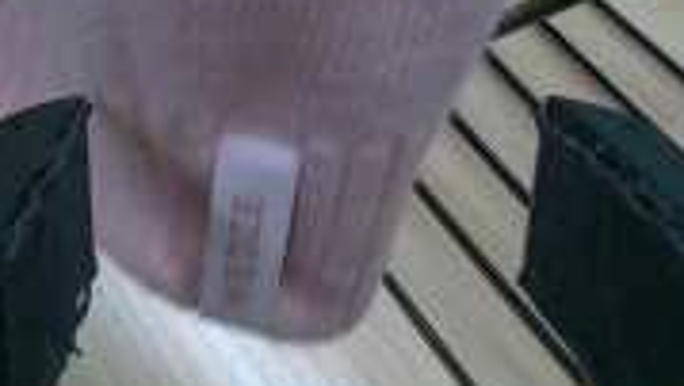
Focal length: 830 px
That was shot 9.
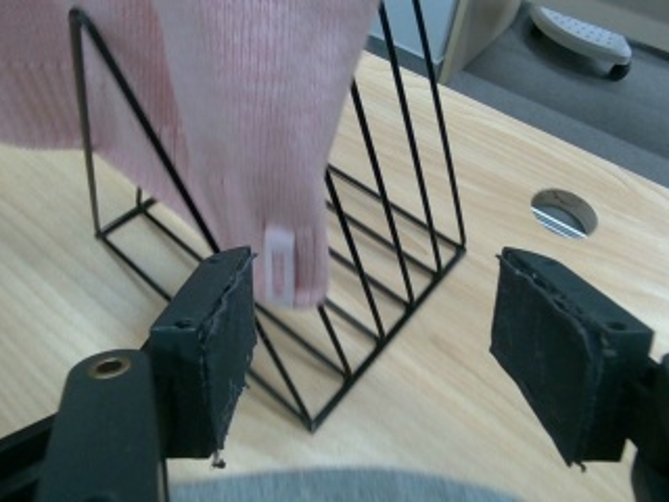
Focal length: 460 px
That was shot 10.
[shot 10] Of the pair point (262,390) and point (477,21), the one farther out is point (477,21).
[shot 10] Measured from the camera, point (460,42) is 1408mm away.
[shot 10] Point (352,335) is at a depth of 269mm.
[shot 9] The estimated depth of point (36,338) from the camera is 75mm.
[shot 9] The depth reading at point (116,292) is 278mm.
